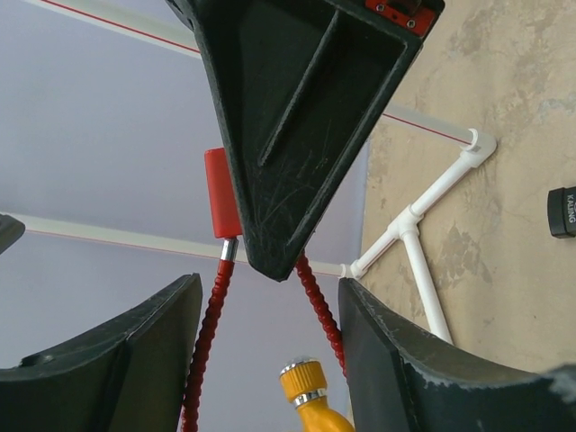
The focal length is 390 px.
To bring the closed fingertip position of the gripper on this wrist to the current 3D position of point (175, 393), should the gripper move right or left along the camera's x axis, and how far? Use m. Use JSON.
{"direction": "left", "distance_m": 0.025}

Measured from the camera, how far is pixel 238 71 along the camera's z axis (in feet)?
0.38

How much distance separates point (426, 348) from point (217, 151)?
88mm

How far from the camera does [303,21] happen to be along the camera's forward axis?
11.4cm

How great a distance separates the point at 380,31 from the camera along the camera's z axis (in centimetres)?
10.3

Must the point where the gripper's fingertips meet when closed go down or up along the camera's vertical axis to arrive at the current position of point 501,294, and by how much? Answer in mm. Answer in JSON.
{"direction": "down", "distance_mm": 80}

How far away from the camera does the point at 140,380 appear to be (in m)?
0.08

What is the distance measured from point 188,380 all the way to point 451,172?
1.885ft

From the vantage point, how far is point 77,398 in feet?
0.19

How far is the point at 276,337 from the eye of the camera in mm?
777

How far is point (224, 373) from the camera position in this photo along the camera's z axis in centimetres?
72.8

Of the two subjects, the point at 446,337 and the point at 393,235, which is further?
the point at 393,235

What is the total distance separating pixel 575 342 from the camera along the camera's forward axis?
1.356 feet

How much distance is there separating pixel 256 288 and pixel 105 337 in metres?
0.70

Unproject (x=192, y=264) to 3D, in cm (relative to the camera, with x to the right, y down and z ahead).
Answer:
(-18.2, 9.2, 73.6)

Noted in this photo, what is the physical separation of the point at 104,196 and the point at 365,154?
576 millimetres

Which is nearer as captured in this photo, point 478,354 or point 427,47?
point 478,354

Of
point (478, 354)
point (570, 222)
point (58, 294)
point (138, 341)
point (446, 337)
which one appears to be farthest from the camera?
point (58, 294)

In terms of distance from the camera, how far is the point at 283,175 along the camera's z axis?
4.64 inches

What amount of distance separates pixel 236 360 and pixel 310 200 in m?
0.69

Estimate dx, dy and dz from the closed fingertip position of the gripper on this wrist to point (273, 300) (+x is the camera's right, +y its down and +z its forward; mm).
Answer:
(-23, 146, 639)

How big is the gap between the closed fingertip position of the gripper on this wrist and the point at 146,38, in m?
0.36

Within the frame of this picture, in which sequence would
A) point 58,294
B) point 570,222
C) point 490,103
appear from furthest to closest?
1. point 58,294
2. point 490,103
3. point 570,222

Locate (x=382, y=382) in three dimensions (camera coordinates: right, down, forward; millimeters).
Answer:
(20, 35, 80)

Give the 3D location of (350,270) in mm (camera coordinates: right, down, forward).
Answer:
(132, 115, 814)

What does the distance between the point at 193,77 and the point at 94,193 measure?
302 millimetres

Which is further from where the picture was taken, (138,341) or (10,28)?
(10,28)
